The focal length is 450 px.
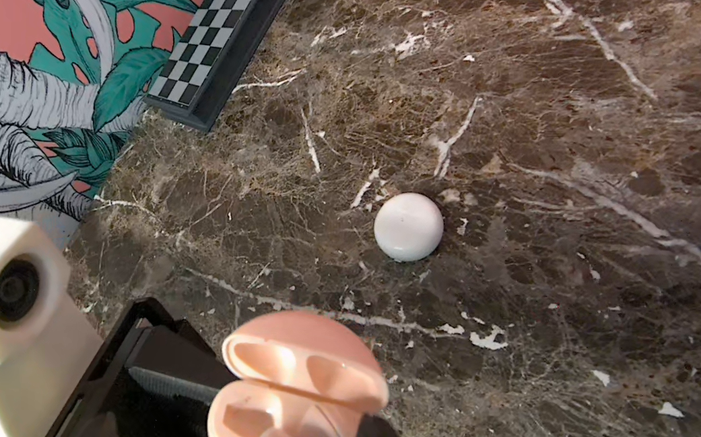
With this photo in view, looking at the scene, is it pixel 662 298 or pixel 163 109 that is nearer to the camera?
pixel 662 298

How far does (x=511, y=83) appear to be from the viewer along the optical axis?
394mm

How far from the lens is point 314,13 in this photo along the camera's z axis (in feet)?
1.776

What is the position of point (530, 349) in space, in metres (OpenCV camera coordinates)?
(0.102, 0.072, 0.319)

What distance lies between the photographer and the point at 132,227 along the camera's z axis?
54.3 centimetres

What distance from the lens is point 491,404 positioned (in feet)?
1.032

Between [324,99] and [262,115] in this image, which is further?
[262,115]

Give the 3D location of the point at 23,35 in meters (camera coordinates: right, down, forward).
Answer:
(-0.443, -0.234, 0.514)

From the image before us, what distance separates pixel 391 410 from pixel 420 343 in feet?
0.152

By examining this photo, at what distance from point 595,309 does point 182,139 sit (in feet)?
1.516

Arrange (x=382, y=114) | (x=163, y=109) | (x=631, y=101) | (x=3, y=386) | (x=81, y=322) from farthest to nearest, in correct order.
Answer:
(x=163, y=109), (x=382, y=114), (x=631, y=101), (x=81, y=322), (x=3, y=386)

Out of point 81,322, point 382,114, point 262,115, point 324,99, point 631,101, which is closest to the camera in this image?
point 81,322

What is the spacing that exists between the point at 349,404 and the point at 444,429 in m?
0.208

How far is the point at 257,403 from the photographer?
13.2 cm

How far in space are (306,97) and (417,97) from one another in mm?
126

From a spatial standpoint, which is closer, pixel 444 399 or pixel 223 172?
pixel 444 399

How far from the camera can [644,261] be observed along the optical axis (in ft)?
1.033

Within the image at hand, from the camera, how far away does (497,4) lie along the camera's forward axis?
0.429 metres

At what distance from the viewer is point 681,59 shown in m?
0.350

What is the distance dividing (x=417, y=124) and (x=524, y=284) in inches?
5.96

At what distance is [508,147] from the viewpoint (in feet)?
1.230

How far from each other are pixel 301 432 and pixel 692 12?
37.6cm

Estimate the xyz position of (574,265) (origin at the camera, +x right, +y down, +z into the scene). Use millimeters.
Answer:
(130, 25, 327)
